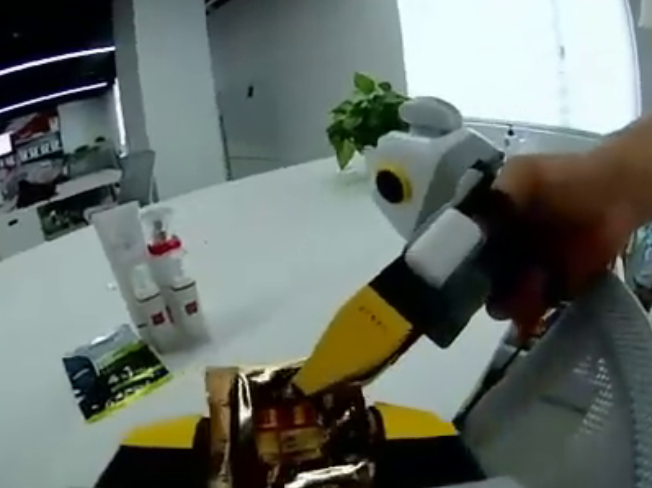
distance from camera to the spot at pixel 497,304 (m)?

0.178 m

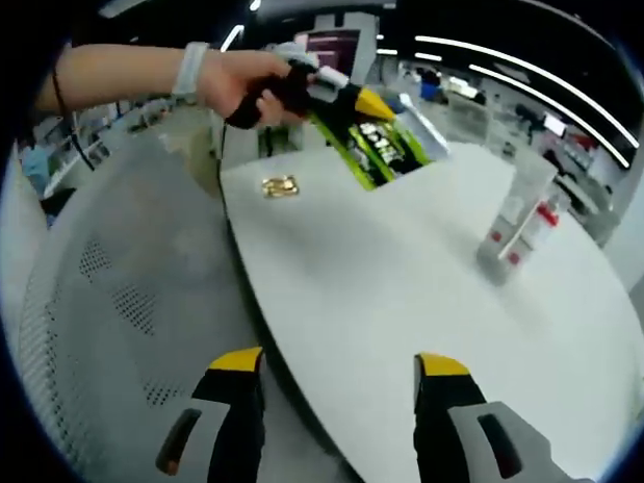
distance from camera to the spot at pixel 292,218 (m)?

0.331 m

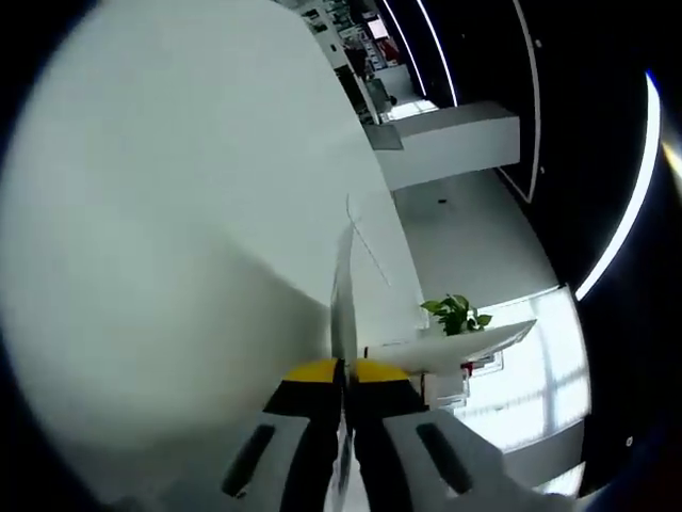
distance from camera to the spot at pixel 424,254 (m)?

2.872 m

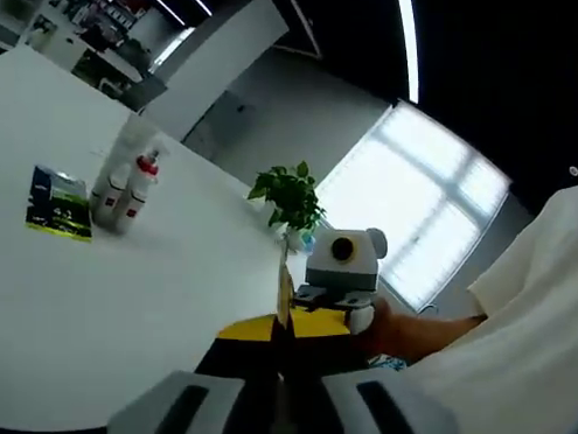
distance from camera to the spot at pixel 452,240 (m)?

2.107 m

